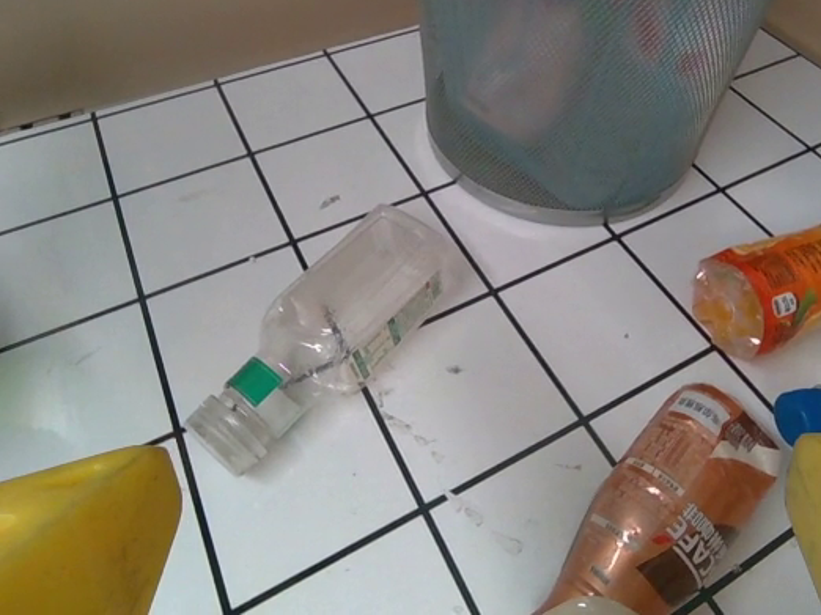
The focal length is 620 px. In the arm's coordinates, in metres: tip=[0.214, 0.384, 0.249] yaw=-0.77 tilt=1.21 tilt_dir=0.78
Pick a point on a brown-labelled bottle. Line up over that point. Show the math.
Brown-labelled bottle: pixel (670, 483)
Spot straight below the gripper: below the image
Gap right in the image ≈ 0.094 m
Gap up in the image ≈ 0.068 m
Image right, in the arm's axes = (cos(yaw), sin(yaw)) = (cos(-0.77), sin(-0.77)) = (0.718, -0.696)
Image up, in the arm's axes = (-sin(yaw), cos(yaw)) = (0.696, 0.718)
Move = gap right × image right + gap up × image up = 0.094 × (0.718, -0.696) + 0.068 × (0.696, 0.718) = (0.115, -0.017) m
Goal = tip + move = (0.214, 0.384) + (0.115, -0.017) = (0.329, 0.367) m
Distance to move = √(0.115² + (-0.017)²) = 0.116 m
Lined up to begin with (within 0.02 m)? 0.116 ≥ 0.02, so no
